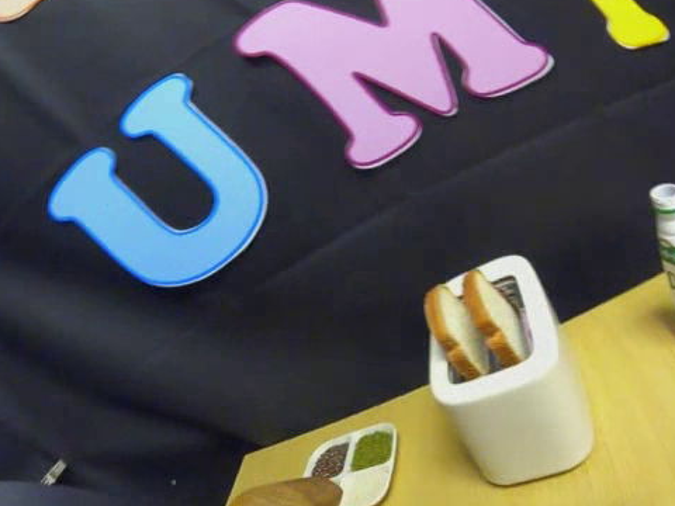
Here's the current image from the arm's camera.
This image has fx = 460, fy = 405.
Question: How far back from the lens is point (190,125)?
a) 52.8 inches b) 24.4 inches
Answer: b)

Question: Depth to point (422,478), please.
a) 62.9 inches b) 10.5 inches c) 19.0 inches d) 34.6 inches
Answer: c)

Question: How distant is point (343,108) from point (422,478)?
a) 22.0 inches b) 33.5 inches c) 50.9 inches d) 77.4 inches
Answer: a)

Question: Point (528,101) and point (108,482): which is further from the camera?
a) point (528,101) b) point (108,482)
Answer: b)

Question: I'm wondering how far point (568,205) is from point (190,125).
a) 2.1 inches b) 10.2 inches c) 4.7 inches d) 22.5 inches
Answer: d)

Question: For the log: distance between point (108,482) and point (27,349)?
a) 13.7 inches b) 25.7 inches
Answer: a)

